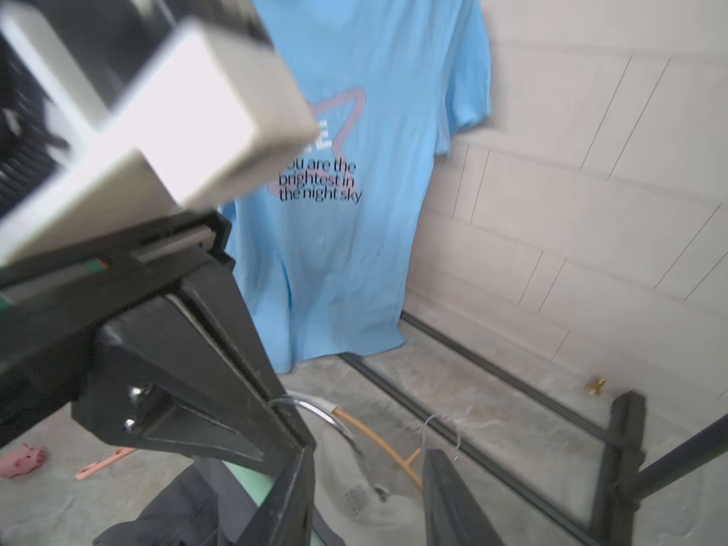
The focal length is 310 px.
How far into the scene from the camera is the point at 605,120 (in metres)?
0.41

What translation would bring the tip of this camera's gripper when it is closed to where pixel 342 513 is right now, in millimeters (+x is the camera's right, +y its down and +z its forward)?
(-24, 178, 215)

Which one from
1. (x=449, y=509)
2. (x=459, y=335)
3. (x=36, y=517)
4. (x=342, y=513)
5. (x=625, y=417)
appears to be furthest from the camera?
(x=459, y=335)

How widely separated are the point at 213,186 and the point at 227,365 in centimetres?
6.7

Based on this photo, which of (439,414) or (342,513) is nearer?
(342,513)

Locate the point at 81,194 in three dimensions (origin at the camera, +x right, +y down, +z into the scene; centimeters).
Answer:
(-6.1, -1.6, 6.8)

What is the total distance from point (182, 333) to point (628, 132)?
21.02 inches

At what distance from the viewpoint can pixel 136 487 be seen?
0.42 metres

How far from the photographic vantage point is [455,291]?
66.6 cm

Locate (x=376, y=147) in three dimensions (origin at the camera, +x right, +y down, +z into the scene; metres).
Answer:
(0.018, -0.174, 0.472)

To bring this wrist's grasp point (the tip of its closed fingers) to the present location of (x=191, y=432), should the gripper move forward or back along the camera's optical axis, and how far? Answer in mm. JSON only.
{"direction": "forward", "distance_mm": 28}

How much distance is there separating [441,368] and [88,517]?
557 mm

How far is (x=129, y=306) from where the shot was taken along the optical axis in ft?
0.31

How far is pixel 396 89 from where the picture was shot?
0.42 meters

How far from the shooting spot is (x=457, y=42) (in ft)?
1.35

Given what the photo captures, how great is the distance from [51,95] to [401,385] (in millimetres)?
551

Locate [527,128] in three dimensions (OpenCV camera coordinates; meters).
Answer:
(0.243, -0.199, 0.462)

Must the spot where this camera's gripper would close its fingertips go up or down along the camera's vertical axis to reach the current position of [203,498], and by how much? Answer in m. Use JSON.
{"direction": "down", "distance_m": 0.166}

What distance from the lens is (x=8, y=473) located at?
0.42m

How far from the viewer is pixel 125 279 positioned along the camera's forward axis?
100 millimetres

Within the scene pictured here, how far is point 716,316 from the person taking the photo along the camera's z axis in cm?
42.5

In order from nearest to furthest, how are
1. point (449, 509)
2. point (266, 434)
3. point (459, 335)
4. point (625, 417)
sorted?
point (449, 509), point (266, 434), point (625, 417), point (459, 335)

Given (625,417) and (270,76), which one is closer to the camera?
(270,76)

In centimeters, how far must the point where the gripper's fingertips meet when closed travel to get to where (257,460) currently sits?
5.1

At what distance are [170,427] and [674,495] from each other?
64.5 cm

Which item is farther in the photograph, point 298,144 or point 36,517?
point 36,517

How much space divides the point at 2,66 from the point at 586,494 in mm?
621
